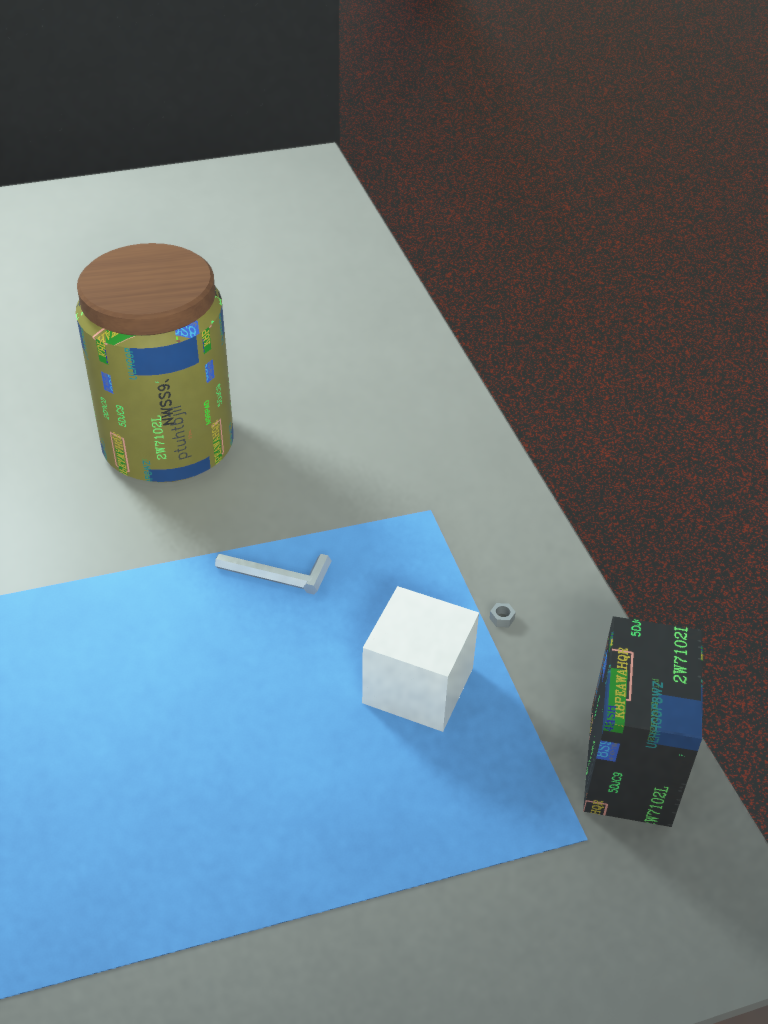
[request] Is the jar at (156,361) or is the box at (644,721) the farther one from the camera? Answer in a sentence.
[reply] The jar is further away.
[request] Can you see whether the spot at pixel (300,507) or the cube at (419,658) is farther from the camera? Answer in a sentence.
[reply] The spot at pixel (300,507) is further away.
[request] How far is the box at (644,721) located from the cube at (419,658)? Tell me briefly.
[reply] Looks like 12.2 cm.
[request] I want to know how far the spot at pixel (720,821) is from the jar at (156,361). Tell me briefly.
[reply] Close to 40.6 cm.
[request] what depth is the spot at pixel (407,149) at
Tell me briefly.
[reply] Roughly 248.2 cm.
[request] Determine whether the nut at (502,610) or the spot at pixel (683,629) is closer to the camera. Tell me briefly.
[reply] the spot at pixel (683,629)
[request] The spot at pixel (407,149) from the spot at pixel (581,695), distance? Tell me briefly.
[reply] approx 200.9 cm
